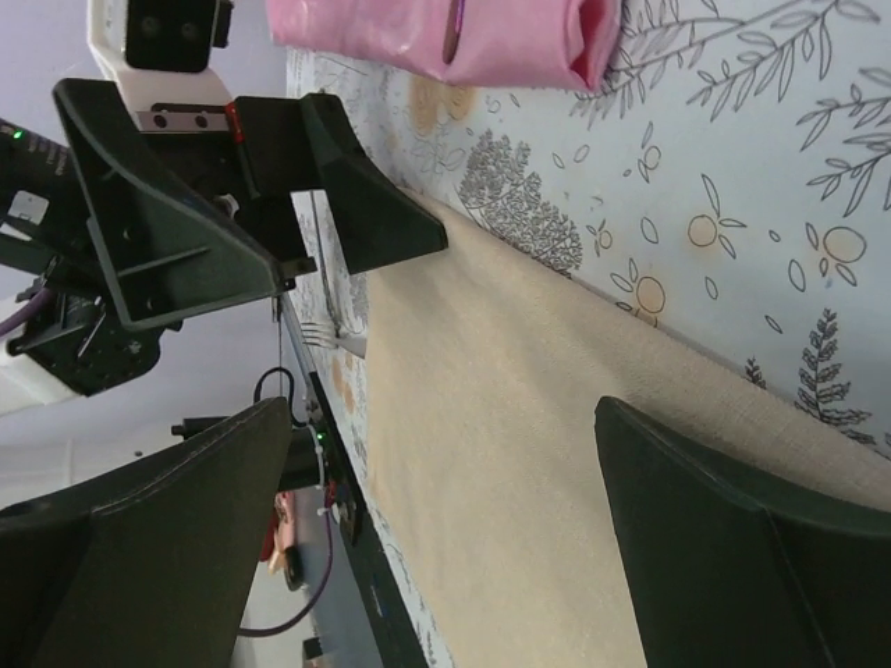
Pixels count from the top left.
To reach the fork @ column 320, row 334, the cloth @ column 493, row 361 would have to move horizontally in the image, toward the left.
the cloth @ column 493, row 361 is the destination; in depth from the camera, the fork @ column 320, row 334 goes closer
